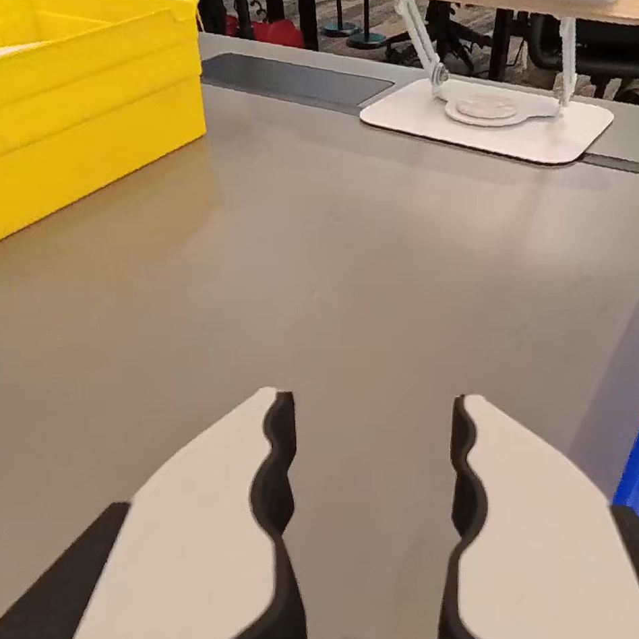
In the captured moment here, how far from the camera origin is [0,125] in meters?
0.42

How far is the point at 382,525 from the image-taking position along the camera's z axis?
21.5 cm

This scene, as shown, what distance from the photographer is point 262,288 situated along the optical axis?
14.54 inches

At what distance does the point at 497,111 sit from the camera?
583 mm

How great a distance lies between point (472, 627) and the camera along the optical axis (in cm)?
6.2

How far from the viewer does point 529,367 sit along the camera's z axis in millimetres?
290

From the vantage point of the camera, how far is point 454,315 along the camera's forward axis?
332 millimetres

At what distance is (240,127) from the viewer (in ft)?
1.99
